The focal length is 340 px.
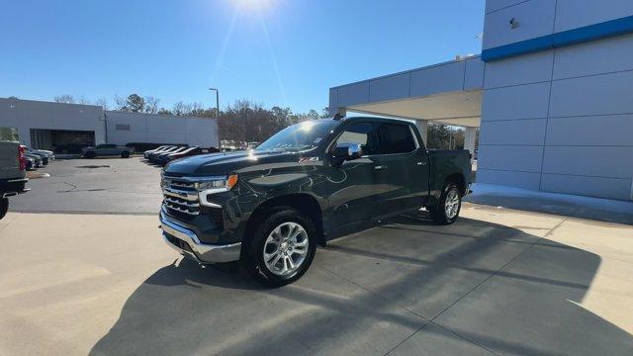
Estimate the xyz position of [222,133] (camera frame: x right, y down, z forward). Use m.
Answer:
(-19.65, -9.36, 69.81)

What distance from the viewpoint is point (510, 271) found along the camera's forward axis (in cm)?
427

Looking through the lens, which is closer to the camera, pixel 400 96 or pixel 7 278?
pixel 7 278

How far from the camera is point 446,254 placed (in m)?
4.86

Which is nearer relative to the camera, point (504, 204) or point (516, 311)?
point (516, 311)

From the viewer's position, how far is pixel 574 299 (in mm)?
3539

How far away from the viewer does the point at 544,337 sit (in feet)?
9.32

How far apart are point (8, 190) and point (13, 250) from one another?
1834 millimetres

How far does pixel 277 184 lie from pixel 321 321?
1451mm

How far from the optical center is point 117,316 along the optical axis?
10.4ft

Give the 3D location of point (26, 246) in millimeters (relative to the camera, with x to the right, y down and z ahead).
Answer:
(-4448, 1053, 5141)

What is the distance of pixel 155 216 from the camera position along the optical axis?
7441 millimetres

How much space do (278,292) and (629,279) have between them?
4.25 metres

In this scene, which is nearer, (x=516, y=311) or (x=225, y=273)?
(x=516, y=311)

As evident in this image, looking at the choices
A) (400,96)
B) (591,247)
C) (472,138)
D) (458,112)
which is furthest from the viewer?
(472,138)

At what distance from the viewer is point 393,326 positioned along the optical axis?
302 centimetres

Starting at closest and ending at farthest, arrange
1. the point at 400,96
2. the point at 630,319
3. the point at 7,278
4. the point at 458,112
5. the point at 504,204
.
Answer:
the point at 630,319
the point at 7,278
the point at 504,204
the point at 400,96
the point at 458,112

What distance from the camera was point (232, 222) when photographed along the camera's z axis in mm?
3361

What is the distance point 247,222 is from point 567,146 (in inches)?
471

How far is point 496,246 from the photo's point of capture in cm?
525

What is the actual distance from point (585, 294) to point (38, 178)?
1928 cm

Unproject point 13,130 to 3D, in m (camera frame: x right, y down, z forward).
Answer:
(-32.84, -5.20, 36.34)

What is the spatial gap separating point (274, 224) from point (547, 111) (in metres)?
11.9
